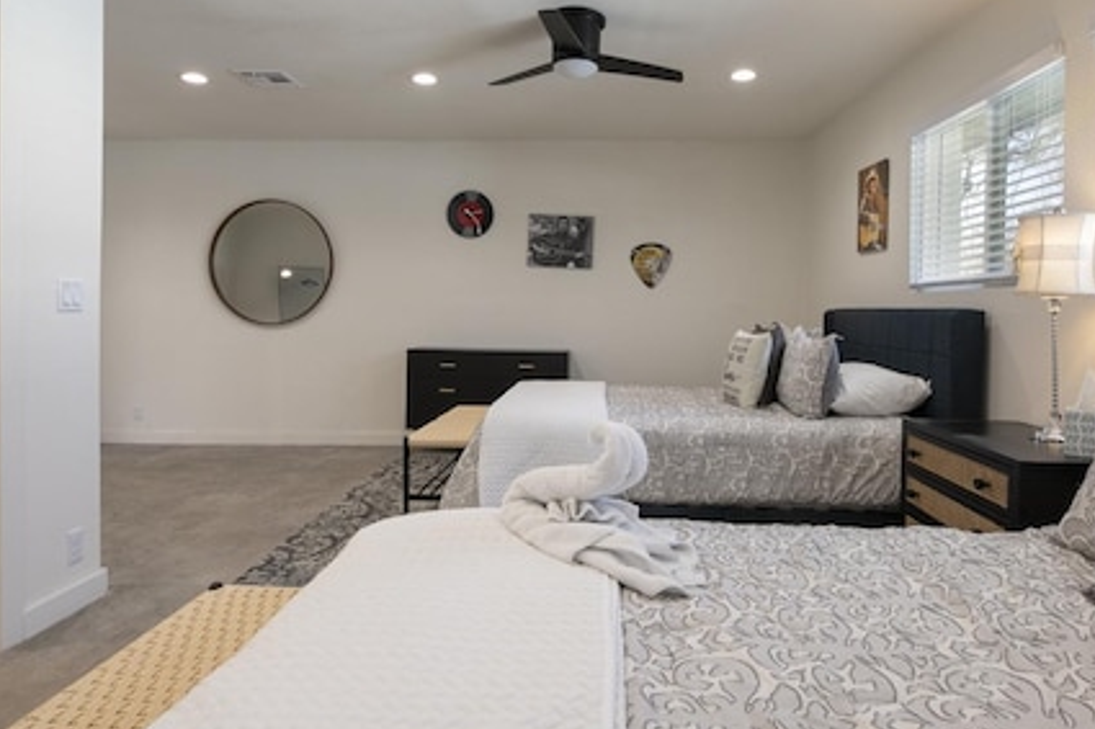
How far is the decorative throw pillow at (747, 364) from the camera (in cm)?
337.1
